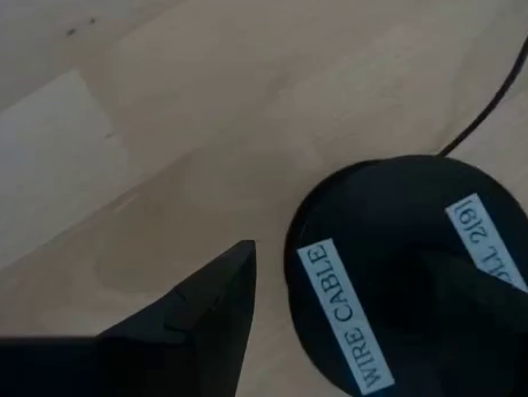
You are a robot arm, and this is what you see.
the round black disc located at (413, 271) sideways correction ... right: 20 mm
